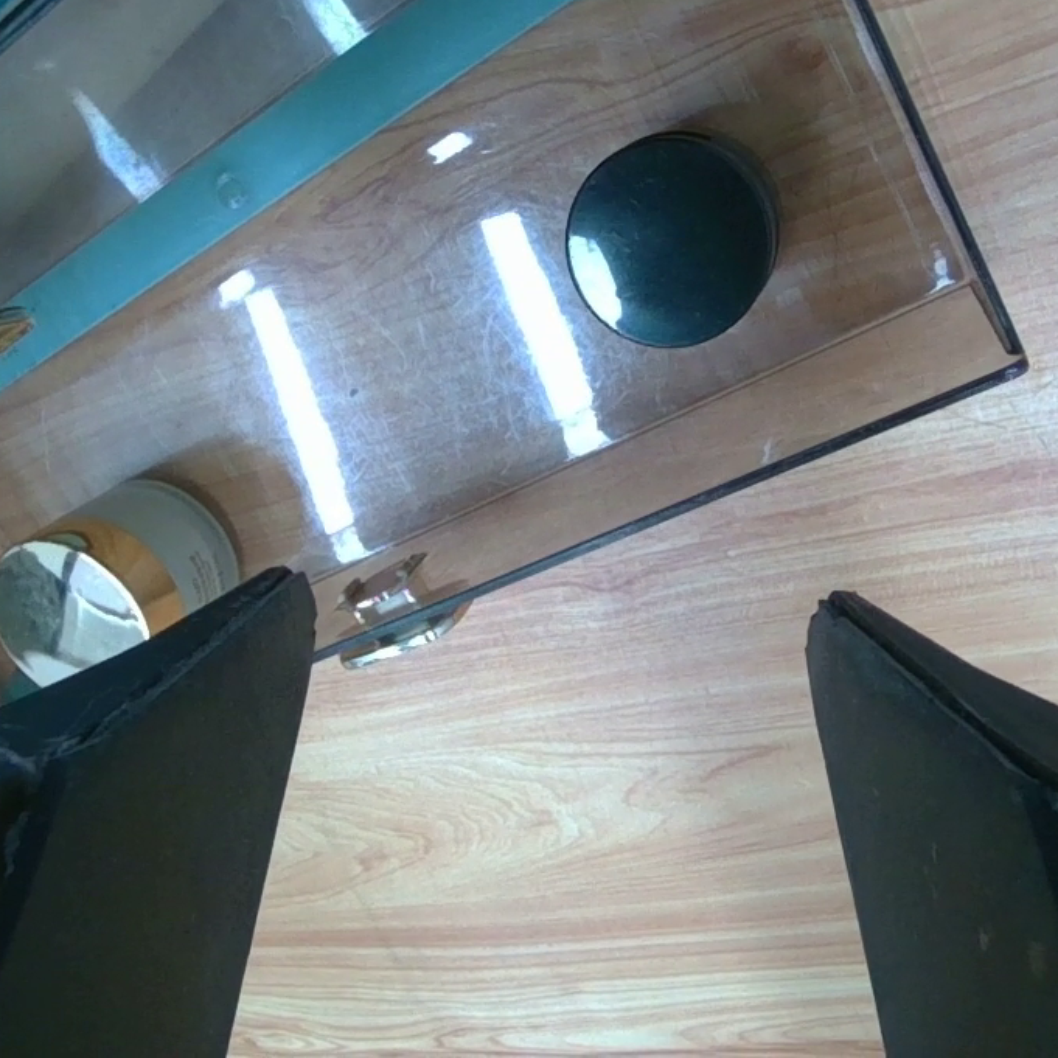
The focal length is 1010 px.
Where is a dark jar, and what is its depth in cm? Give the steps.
Pixel: (671, 240)
Edge pixels: (671, 131), (671, 348)
Size in pixels = 348 - 131 = 217 px
Real size ≈ 4.6 cm
Depth = focal length * real size / size in pixels = 1010 * 4.6 / 217 = 21.4 cm
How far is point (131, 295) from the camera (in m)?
0.300
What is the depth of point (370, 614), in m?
0.267
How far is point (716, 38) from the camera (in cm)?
23.4
